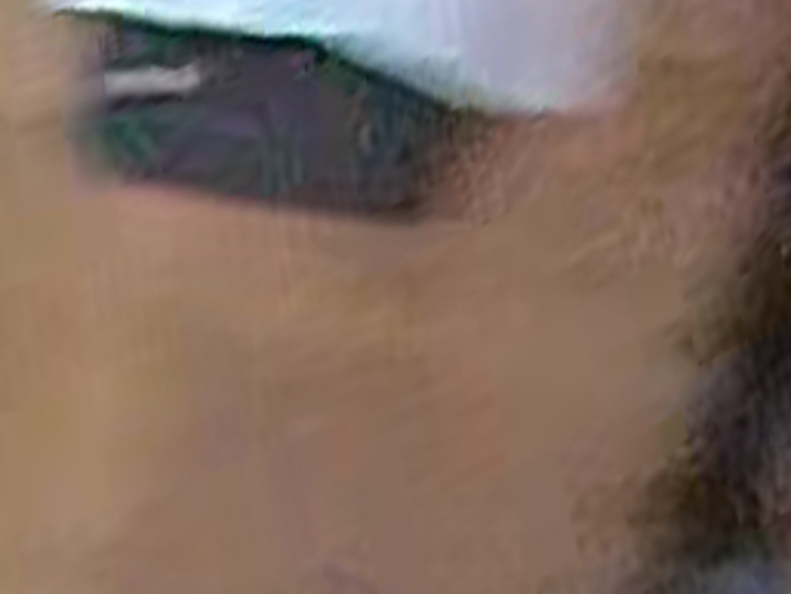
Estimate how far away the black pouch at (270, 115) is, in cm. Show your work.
Endpoints: (87, 71), (465, 120)
Real size ≈ 15.2 cm
Apparent size = √((465 − 87)² + (120 − 71)²) = 381 px
Focal length ≈ 2170 px
Distance = focal length × real size / apparent size = 2170 × 15.2 / 381 = 86.6 cm
